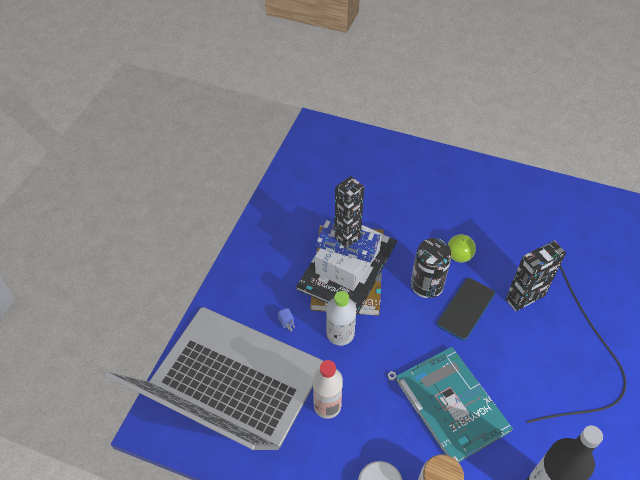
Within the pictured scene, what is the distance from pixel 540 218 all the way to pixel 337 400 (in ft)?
2.41

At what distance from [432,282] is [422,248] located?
8.5 centimetres

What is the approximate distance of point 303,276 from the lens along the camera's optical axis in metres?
1.56

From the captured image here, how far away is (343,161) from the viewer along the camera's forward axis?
182.9 centimetres

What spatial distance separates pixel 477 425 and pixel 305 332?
1.360 ft

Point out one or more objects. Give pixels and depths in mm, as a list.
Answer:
- laptop [232,380]: 1437 mm
- box [535,275]: 1440 mm

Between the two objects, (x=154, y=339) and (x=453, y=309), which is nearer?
(x=453, y=309)

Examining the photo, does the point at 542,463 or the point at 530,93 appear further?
the point at 530,93

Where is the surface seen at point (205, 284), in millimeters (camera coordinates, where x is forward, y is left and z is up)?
(1596, 268, -104)

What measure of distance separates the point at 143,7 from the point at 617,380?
3230 millimetres

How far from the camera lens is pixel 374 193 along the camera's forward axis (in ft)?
5.78

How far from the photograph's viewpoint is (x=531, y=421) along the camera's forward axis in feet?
4.55

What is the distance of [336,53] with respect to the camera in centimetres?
351.1

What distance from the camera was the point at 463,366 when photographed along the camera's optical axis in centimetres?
144.6

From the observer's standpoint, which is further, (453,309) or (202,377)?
(453,309)

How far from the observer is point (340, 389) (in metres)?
1.32

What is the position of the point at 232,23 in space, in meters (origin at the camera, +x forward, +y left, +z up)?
(3.668, 0.471, 1.166)

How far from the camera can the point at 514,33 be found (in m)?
3.60
